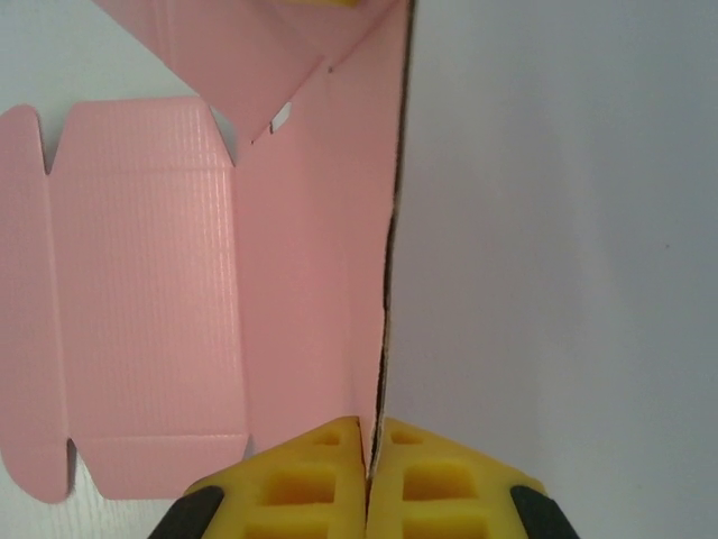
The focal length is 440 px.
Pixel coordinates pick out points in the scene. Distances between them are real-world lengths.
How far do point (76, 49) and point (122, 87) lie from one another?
33 millimetres

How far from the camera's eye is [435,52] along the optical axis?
0.929 ft

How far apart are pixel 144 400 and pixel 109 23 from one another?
0.221 m

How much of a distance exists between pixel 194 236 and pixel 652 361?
299 millimetres

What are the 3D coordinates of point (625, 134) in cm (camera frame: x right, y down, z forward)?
(18.0, -9.2, 29.6)

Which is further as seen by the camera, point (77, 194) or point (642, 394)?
point (642, 394)

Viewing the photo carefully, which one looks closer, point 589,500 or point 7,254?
point 7,254

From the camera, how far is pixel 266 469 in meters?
0.069

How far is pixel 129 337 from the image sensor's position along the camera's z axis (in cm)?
24.4

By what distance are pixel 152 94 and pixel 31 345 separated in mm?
158

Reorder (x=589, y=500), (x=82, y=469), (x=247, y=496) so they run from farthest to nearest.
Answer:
1. (x=589, y=500)
2. (x=82, y=469)
3. (x=247, y=496)

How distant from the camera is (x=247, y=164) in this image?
233 mm

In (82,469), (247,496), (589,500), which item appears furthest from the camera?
(589,500)

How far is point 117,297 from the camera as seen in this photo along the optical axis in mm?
245

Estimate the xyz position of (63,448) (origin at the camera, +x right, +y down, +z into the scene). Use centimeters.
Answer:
(-16.5, 9.9, 24.0)

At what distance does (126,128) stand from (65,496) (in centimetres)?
20.5

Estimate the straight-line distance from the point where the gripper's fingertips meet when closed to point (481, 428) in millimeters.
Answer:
200

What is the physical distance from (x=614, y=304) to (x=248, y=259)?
234 mm

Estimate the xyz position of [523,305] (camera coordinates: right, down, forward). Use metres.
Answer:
(0.103, 0.023, 0.278)

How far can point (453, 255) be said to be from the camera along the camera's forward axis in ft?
0.901

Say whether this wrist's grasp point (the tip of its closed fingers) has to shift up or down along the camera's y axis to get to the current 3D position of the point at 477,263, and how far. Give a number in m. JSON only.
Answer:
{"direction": "up", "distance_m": 0.039}

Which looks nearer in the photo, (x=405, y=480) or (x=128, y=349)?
(x=405, y=480)

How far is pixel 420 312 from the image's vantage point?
269 millimetres

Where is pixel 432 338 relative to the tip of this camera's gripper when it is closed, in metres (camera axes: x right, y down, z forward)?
(0.043, 0.007, 0.175)

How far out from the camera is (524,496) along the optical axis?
0.061 metres

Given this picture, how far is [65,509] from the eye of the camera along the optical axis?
233 millimetres

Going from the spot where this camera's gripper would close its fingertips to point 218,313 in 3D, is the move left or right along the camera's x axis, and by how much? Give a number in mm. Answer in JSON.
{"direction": "left", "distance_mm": 81}
